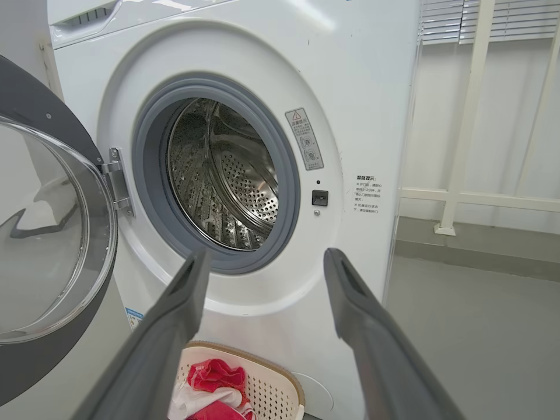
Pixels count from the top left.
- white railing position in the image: (468,116)
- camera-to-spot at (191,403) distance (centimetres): 46.9
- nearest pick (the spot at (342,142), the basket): spot at (342,142)
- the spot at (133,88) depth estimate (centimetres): 47.3
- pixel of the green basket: No green basket in this image
